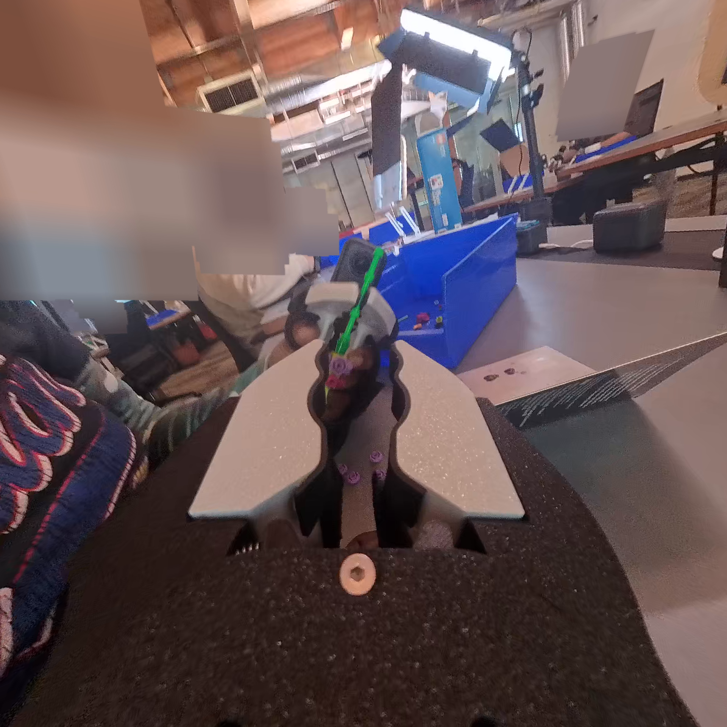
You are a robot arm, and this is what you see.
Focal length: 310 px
Operator: Checking: how far is the spot at pixel (152, 319) from my camera right now?
Robot: 3.91 m
Operator: Is the spot at pixel (298, 39) less than 2 m away from where the picture was taken? True or false?
Robot: false
Operator: Estimate the camera's range to the spot at pixel (511, 19).
Robot: 3.89 m
